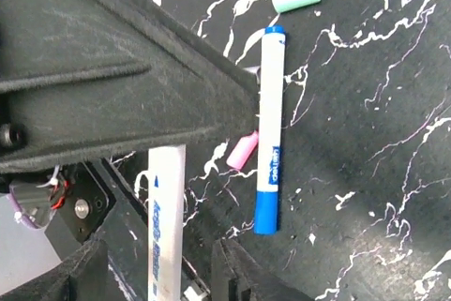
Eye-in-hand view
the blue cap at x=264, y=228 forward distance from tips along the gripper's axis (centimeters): 8.6
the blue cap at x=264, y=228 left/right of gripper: right
